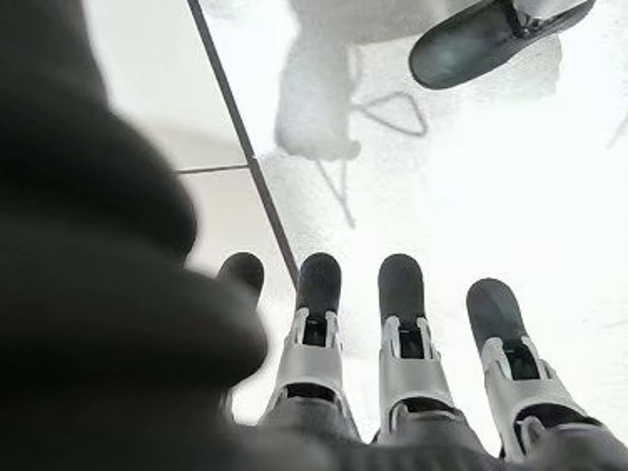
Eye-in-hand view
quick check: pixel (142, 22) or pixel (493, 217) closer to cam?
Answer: pixel (142, 22)
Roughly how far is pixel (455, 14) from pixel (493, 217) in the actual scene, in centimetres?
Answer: 21
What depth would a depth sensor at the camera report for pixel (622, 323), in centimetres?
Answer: 53
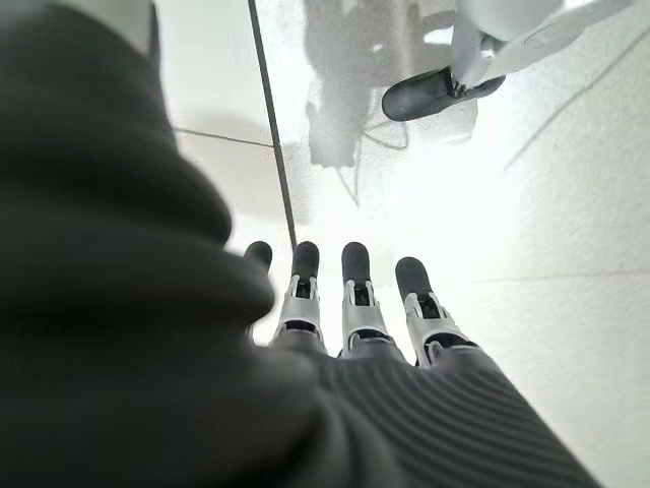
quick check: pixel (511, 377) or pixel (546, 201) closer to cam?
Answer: pixel (546, 201)
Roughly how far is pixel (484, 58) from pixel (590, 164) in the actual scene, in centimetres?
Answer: 32
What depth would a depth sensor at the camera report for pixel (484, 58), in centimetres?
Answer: 28
